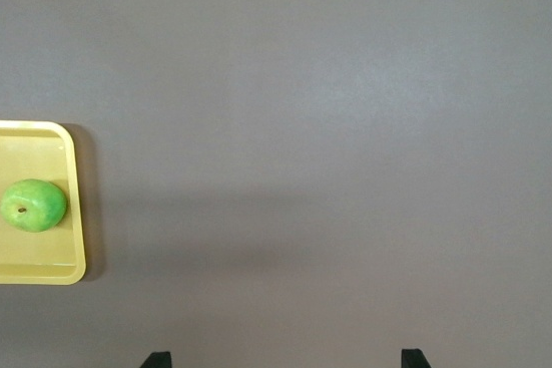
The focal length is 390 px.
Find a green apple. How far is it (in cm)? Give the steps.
Position in the image: (33, 204)
Edge pixels: (27, 231), (40, 179)
Apparent span = sqrt((40 - 27)^2 + (231 - 179)^2) = 54 px
Physical span: about 8.1 cm
Distance = focal length * physical span / apparent span = 390 * 8.1 / 54 = 58.5 cm
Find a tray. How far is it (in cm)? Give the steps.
Position in the image: (26, 148)
Edge pixels: (38, 121), (38, 283)
Apparent span = 283 - 121 = 162 px
Physical span: about 26.4 cm
Distance = focal length * physical span / apparent span = 390 * 26.4 / 162 = 63.6 cm
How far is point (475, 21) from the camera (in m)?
0.58
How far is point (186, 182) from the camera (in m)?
0.64
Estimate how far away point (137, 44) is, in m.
0.59
